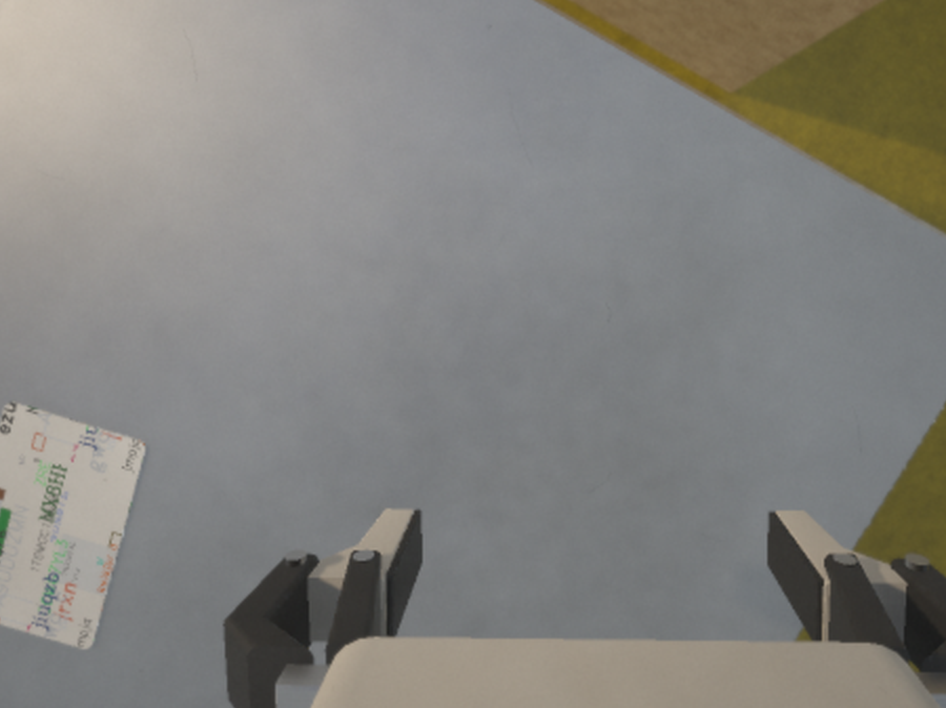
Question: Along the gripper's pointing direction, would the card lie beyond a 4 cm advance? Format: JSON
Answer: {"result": true}

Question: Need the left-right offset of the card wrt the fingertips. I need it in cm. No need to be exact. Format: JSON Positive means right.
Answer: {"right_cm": -20}

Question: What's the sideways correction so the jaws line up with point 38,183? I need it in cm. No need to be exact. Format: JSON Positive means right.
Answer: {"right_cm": -20}

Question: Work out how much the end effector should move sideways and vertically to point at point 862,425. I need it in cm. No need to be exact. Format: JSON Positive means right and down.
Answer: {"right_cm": 10, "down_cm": 0}

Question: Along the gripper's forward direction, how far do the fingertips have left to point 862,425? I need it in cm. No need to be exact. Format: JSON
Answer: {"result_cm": 8}

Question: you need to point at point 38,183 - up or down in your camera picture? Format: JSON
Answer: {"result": "up"}

